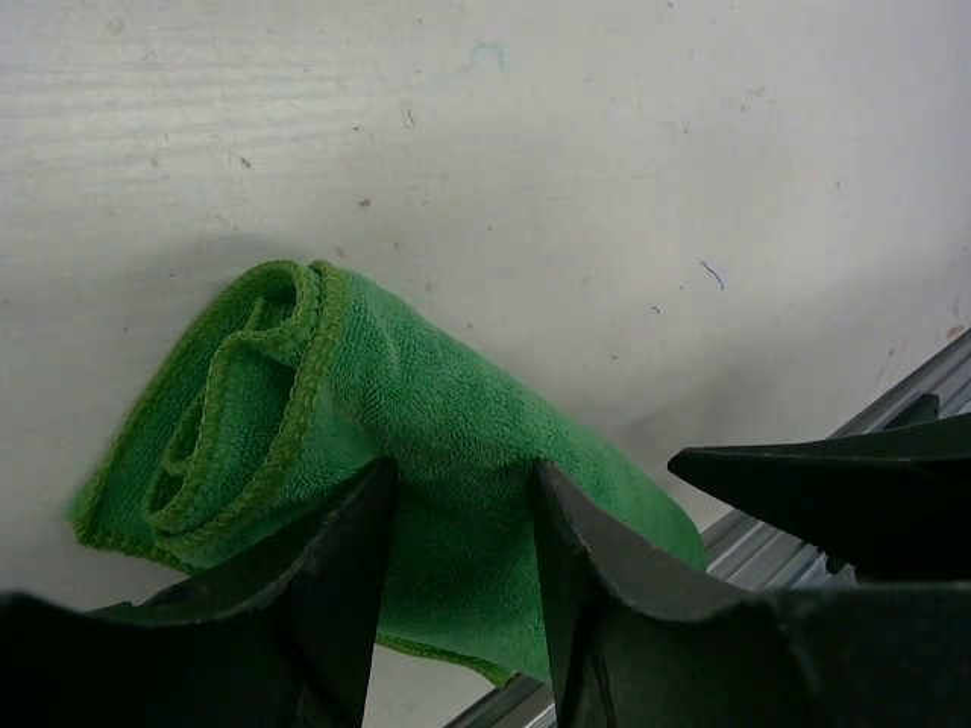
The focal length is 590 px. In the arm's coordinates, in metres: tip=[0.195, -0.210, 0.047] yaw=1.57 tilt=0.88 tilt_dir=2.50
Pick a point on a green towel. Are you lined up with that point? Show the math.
Green towel: at (308, 375)
Where the gripper would land, going straight down: (462, 466)
Offset right in the image: about -0.035 m
Offset up in the image: about 0.026 m
Image right, in the arm's axes = (cos(yaw), sin(yaw)) = (cos(1.57), sin(1.57)) = (0.001, 1.000)
Image up, in the arm's axes = (-sin(yaw), cos(yaw)) = (-1.000, 0.001)
Move = offset right * image right + offset up * image up = -0.035 * (0.001, 1.000) + 0.026 * (-1.000, 0.001) = (-0.026, -0.035) m
Target = tip + move = (0.195, -0.210) + (-0.026, -0.035) = (0.169, -0.245) m
Length of the move = sqrt((-0.026)^2 + (-0.035)^2) = 0.044 m
Lined up (within 0.02 m)? 0.044 >= 0.02, so no
